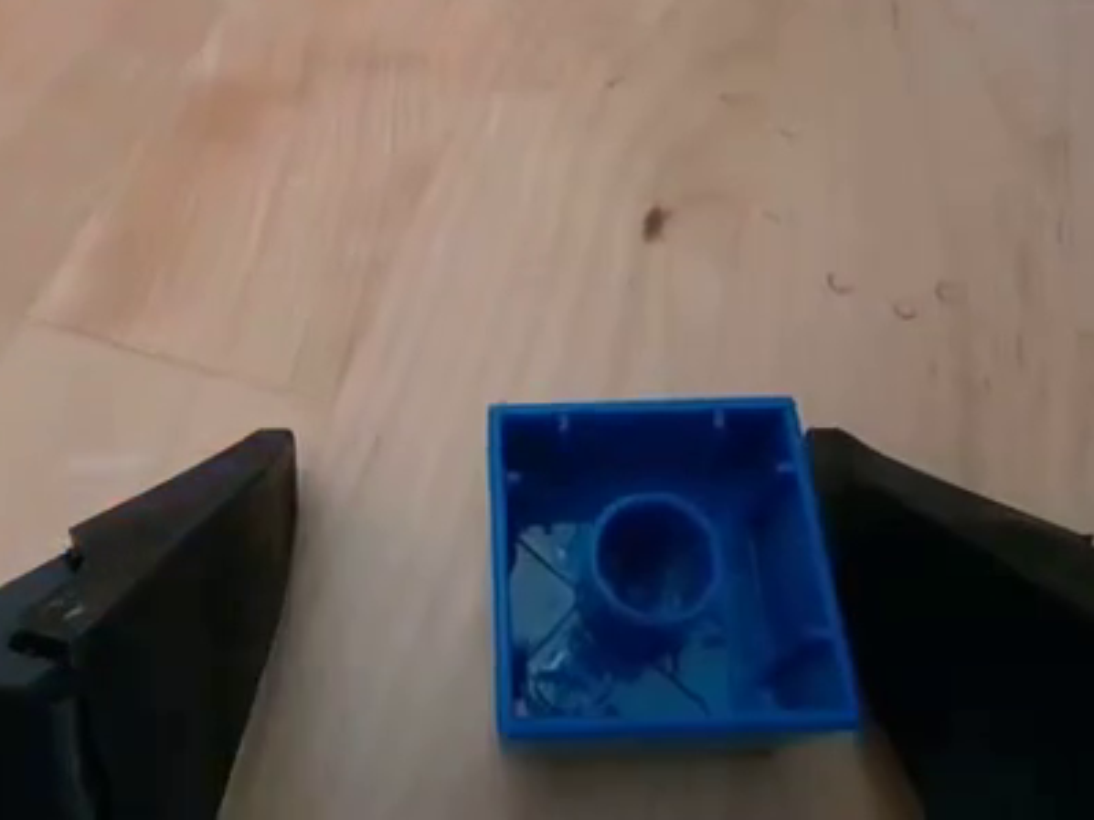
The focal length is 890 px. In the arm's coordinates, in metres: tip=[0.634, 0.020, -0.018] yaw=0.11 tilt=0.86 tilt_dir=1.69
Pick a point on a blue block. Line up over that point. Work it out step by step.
Blue block: pixel (656, 681)
Spot straight below the gripper: (553, 488)
Error right in the picture ~ 0.006 m
Error up in the picture ~ -0.026 m
Picture right, in the arm's axes = (cos(yaw), sin(yaw)) = (cos(0.11), sin(0.11)) = (0.994, 0.110)
Picture up, in the arm's axes = (-sin(yaw), cos(yaw)) = (-0.110, 0.994)
Move = error right * picture right + error up * picture up = 0.006 * (0.994, 0.110) + (-0.026) * (-0.110, 0.994) = (0.009, -0.025) m
Target = tip + move = (0.634, 0.020) + (0.009, -0.025) = (0.643, -0.005) m
Length of the move = sqrt(0.009**2 + (-0.025)**2) = 0.027 m
Lined up already (within 0.02 m)? 0.027 >= 0.02, so no
